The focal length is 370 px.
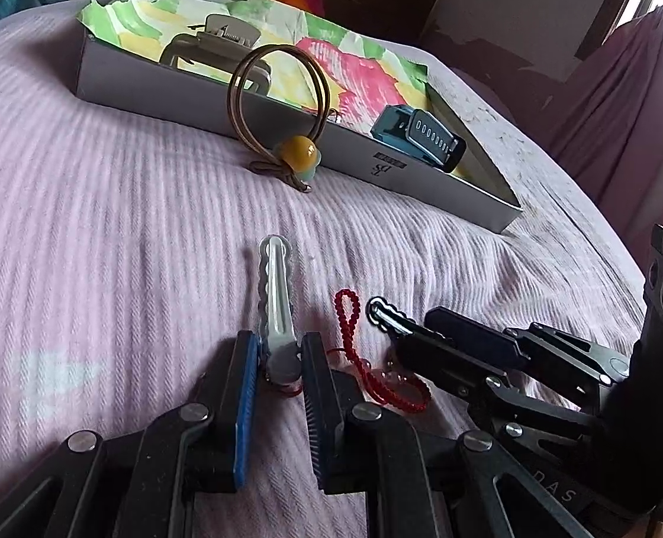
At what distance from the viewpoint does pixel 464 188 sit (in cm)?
24.2

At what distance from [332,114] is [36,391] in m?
0.263

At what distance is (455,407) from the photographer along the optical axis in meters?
0.142

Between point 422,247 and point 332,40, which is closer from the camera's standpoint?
point 422,247

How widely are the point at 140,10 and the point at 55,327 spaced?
0.276 meters

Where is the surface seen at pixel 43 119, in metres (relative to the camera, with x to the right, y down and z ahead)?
(-0.113, -0.060, 0.102)

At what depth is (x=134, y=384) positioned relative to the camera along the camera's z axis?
7.6cm

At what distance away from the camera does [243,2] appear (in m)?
0.301

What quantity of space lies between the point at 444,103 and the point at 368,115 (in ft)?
0.491

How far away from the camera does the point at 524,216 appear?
0.332 meters

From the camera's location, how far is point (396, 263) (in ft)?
0.589

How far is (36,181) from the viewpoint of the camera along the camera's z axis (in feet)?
0.283

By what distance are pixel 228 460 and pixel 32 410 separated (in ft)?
0.149

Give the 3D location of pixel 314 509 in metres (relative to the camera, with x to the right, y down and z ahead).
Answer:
(-0.002, 0.063, 0.080)

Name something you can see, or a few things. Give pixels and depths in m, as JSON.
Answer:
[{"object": "white hair clip", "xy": [276, 301], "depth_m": 0.119}, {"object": "yellow bead", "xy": [298, 154], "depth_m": 0.162}]

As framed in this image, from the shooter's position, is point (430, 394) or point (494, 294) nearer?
point (430, 394)

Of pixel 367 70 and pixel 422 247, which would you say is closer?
pixel 422 247

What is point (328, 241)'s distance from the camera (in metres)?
0.161
